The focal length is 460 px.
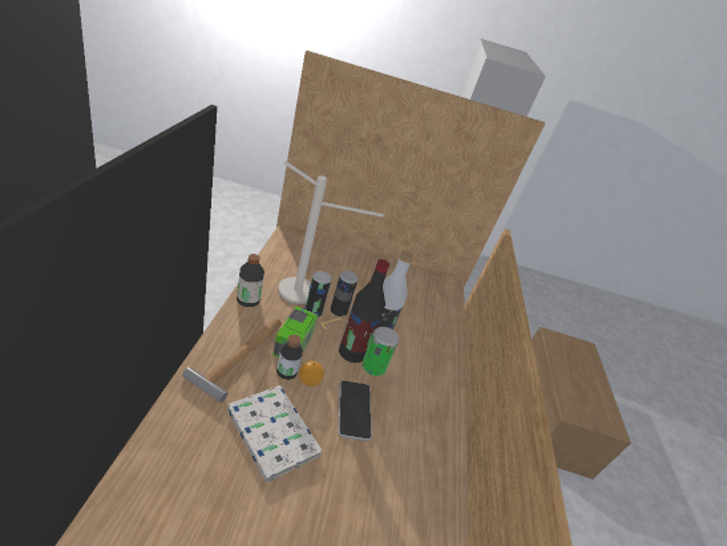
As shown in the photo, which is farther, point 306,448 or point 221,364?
point 221,364

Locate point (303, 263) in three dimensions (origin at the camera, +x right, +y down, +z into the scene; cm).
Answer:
(-17.1, -2.5, 129.4)

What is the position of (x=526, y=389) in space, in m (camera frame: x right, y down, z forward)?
(0.346, 0.249, 0.979)

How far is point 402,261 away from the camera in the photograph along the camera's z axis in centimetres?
111.6

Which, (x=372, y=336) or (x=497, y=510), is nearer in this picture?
(x=497, y=510)

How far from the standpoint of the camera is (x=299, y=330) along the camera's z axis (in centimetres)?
113.6

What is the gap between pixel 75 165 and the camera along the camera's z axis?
208.8 cm

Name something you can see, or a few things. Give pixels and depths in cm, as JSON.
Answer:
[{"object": "can", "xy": [343, 294], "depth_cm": 127.7}, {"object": "bottle", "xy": [364, 316], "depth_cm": 110.5}, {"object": "hammer", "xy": [227, 364], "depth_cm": 105.4}]

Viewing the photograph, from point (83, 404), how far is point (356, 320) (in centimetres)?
78.3

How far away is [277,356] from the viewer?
114.3 cm

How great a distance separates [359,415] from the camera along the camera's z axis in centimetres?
105.7

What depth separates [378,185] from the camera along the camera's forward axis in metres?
1.517

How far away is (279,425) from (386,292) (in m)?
0.410

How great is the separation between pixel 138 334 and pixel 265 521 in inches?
32.70

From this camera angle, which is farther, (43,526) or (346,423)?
(43,526)

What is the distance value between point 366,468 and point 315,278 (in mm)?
498

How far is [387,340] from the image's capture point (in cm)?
111.7

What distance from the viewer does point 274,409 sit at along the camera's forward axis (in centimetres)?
99.5
